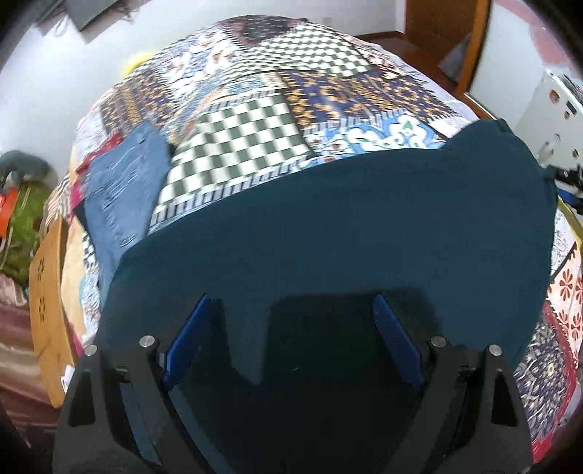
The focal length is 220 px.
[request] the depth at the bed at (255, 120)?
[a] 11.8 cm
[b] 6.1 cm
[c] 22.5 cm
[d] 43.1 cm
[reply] [c] 22.5 cm
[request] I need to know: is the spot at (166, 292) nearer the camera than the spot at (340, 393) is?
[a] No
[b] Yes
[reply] [a] No
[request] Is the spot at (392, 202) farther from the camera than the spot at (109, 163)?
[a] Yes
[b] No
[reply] [b] No
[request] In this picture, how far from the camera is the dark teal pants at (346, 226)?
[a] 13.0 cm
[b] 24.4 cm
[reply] [a] 13.0 cm
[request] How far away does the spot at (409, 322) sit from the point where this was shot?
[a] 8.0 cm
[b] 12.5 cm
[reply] [a] 8.0 cm
